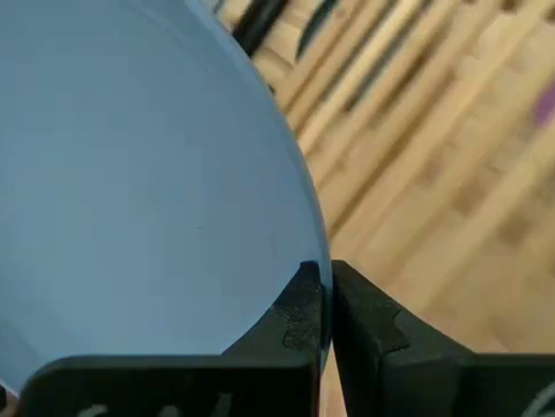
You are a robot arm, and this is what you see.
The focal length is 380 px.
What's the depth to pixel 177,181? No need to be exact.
12 centimetres.
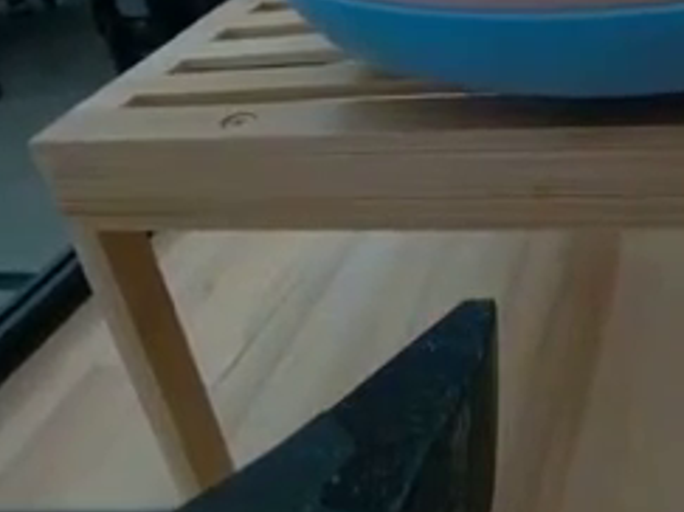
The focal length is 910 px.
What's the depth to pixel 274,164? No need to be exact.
23 centimetres.
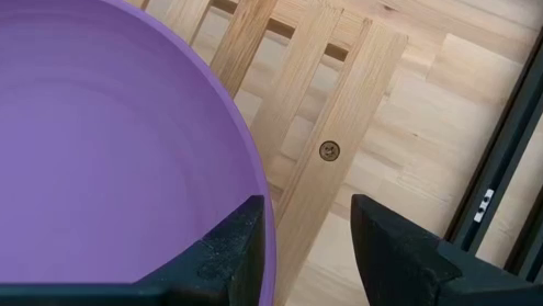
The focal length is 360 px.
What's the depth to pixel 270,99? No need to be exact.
15 centimetres.
